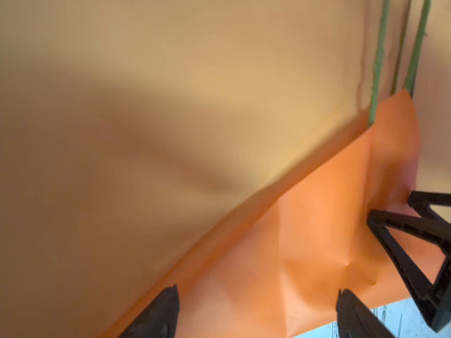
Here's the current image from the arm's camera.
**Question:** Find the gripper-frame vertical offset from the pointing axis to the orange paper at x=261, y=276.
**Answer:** Go 2.4cm down.

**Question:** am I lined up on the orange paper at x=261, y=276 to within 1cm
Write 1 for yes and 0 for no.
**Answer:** 0

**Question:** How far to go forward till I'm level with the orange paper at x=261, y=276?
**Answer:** The orange paper at x=261, y=276 is 3.3cm ahead.

